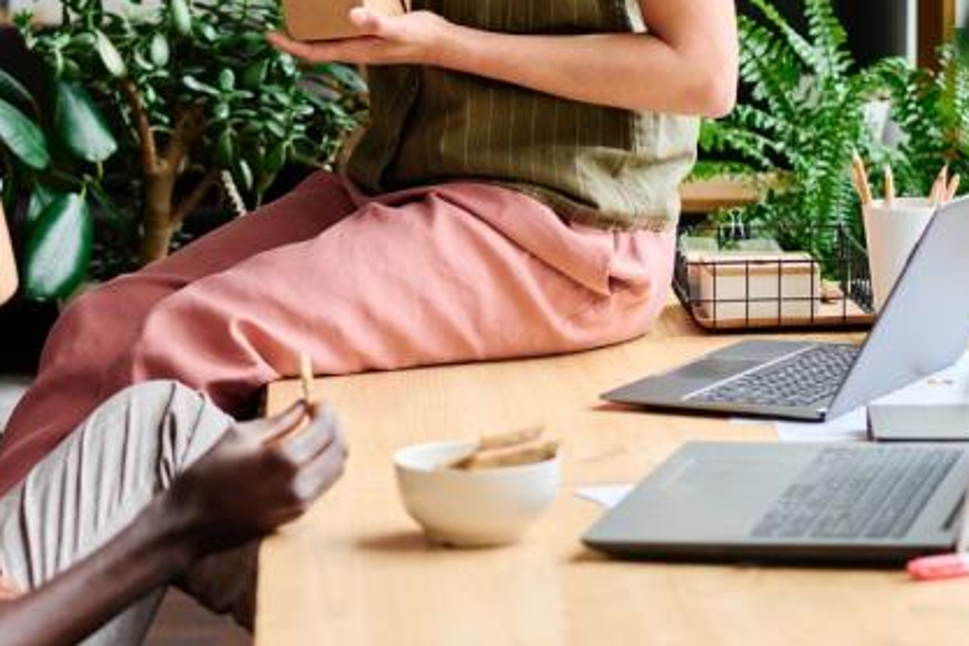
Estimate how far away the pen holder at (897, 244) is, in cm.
227.9
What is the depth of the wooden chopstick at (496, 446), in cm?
157.8
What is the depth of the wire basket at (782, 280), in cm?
230.3
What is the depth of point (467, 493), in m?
1.526
